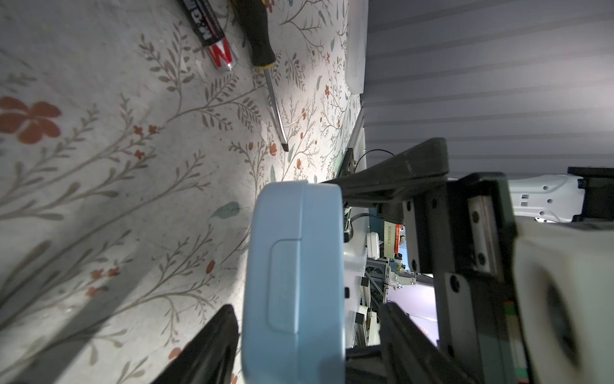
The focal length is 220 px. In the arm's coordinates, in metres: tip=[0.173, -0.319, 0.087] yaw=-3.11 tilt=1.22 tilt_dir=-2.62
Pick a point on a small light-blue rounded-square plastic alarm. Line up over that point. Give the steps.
Small light-blue rounded-square plastic alarm: pixel (292, 265)
Where the gripper would land: (191, 286)
Gap right in the image ≈ -0.020 m (as if seen from straight overhead; perspective puts the point's pixel right of the landing spot)
Gap up in the image ≈ 0.027 m
Image right, in the arm's axes = (cos(yaw), sin(yaw)) = (cos(-3.11), sin(-3.11)) = (-1.000, -0.032)
Image up, in the arm's axes = (-sin(yaw), cos(yaw)) = (0.032, -1.000)
Move = gap right × image right + gap up × image up = -0.020 × (-1.000, -0.032) + 0.027 × (0.032, -1.000) = (0.021, -0.026) m
Goal = tip + move = (0.173, -0.319) + (0.021, -0.026) = (0.194, -0.345) m
Distance to move = √(0.021² + (-0.026)²) = 0.033 m
Lined up before the move (within 0.02 m)? 0.033 ≥ 0.02, so no
